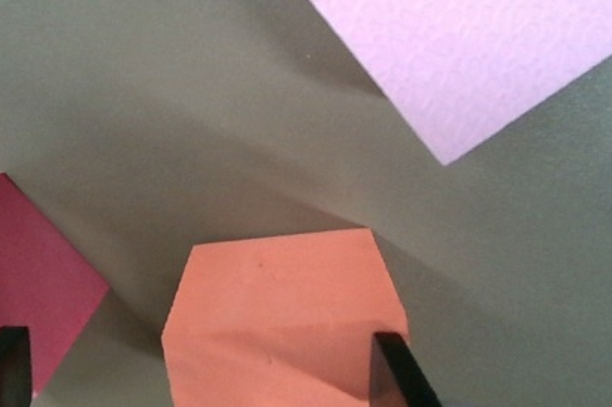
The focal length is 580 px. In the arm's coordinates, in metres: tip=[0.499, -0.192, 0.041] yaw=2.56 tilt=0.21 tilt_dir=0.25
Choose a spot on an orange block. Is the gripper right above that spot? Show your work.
Orange block: pixel (273, 318)
Spot straight below the gripper: (201, 360)
Gap right in the image ≈ 0.021 m
Gap up in the image ≈ 0.017 m
Image right, in the arm's axes = (cos(yaw), sin(yaw)) = (cos(2.56), sin(2.56)) = (-0.836, 0.549)
Image up, in the arm's axes = (-sin(yaw), cos(yaw)) = (-0.549, -0.836)
Move = gap right × image right + gap up × image up = 0.021 × (-0.836, 0.549) + 0.017 × (-0.549, -0.836) = (-0.027, -0.003) m
New position = tip + move = (0.499, -0.192) + (-0.027, -0.003) = (0.472, -0.195) m
Length of the move = √((-0.027)² + (-0.003)²) = 0.027 m
Lined up (within 0.02 m)? 0.027 ≥ 0.02, so no
